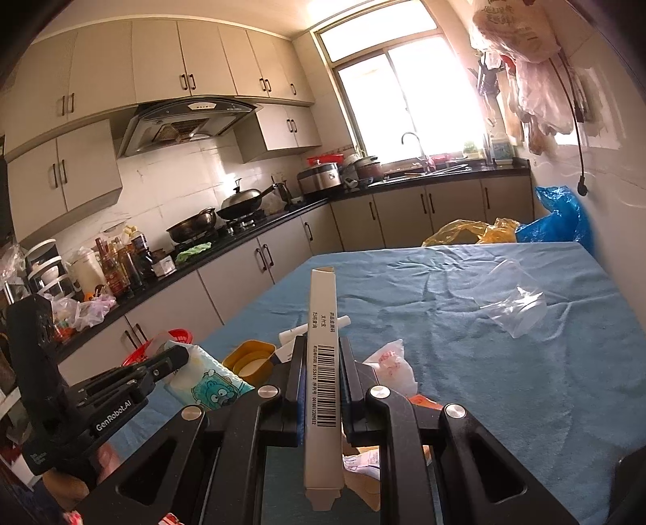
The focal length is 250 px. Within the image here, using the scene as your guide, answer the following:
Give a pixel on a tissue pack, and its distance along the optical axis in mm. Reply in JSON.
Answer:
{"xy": [210, 378], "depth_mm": 187}

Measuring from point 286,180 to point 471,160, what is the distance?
1.648 metres

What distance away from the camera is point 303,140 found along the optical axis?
1.951 meters

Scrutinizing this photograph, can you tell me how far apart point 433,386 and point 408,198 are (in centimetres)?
149.0

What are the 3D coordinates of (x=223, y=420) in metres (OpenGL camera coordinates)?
(-0.030, -0.046, -0.066)

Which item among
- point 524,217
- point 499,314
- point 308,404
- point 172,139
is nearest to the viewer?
point 308,404

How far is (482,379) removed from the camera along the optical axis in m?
0.189

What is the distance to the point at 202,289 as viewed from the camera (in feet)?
3.380

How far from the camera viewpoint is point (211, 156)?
158.0 centimetres

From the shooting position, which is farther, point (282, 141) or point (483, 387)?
point (282, 141)

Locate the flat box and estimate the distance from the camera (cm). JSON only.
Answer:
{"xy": [322, 364], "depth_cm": 10.0}

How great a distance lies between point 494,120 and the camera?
3.714ft

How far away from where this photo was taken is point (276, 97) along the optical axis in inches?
61.13

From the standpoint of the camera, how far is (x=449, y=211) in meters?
1.345

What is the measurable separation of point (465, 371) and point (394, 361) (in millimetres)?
96

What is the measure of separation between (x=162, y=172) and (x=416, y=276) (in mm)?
1629

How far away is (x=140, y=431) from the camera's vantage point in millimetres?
221

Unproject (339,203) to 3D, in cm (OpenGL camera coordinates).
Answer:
(15.9, 55.6, -178.1)

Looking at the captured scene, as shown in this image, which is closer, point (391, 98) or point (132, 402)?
point (132, 402)
